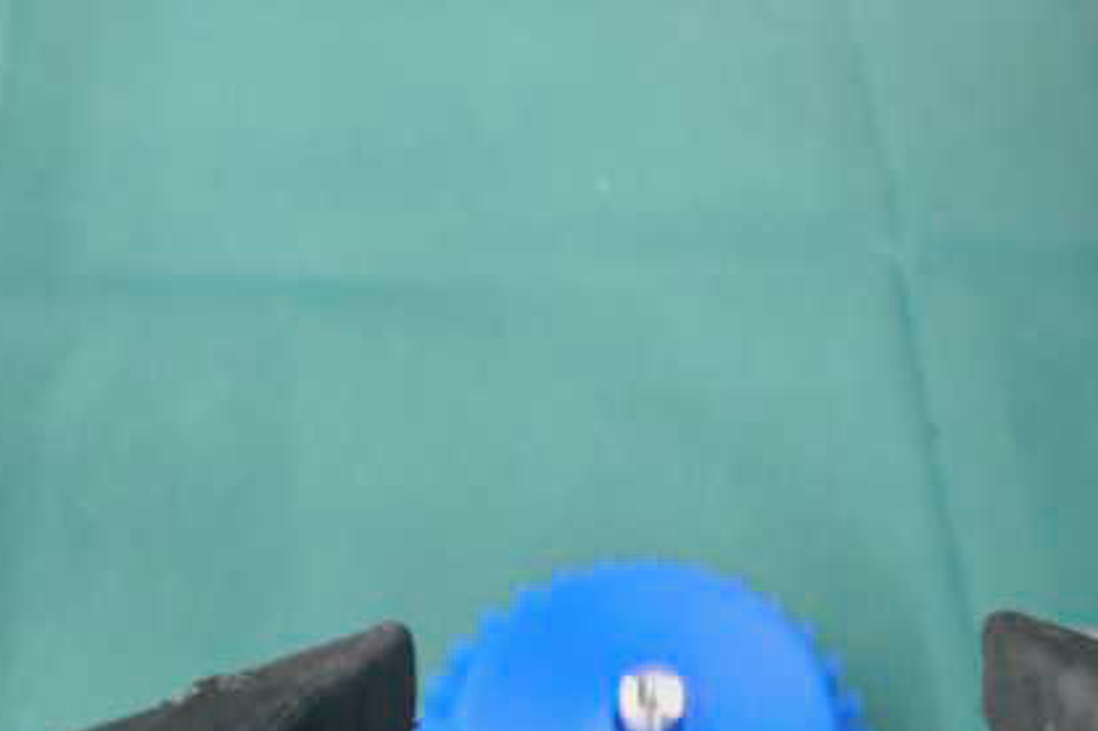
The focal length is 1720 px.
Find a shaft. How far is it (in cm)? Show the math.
Location: (647, 698)
Endpoints: (618, 704), (687, 704)
Apparent size = 687 − 618 = 69 px
Actual size ≈ 1.3 cm
Depth = focal length × actual size / apparent size = 1720 × 1.3 / 69 = 32.4 cm
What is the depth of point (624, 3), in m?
0.48
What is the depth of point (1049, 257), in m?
0.44
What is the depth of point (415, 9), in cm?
47.1
